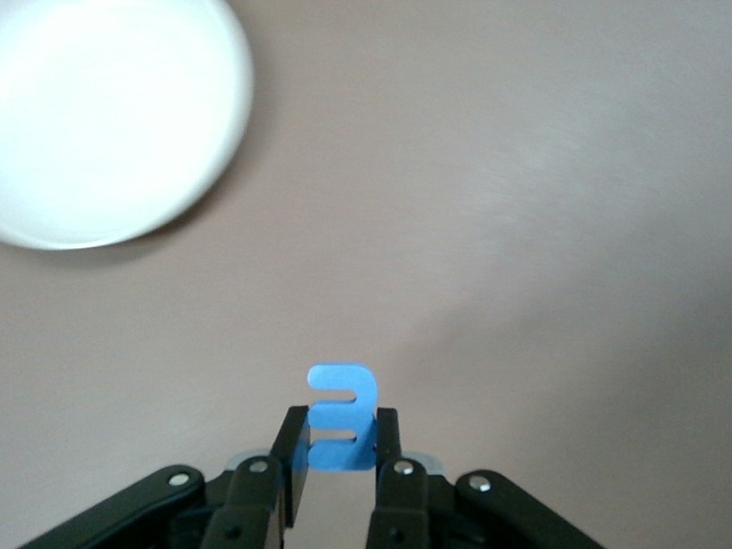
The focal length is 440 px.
Need depth of pixel (x=621, y=44) from the camera. Report lengths in m. Use a full sentence. Answer: Pixel (x=621, y=44) sits 0.292 metres from the camera.
Distance of the cream-white plate at (x=104, y=113) from the lens (m)? Use a full sentence. Answer: Seen from the camera, the cream-white plate at (x=104, y=113) lies at a depth of 0.290 metres.
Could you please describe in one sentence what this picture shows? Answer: A black gripper holds a small blue piece shaped like a number 3 above a plain greyish surface, with a round white plate at the upper left.
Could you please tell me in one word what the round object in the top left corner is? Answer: Plate
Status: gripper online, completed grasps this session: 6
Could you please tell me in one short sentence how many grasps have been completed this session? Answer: 6 grasps have been completed this session.
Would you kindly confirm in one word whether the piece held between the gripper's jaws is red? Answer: Blue
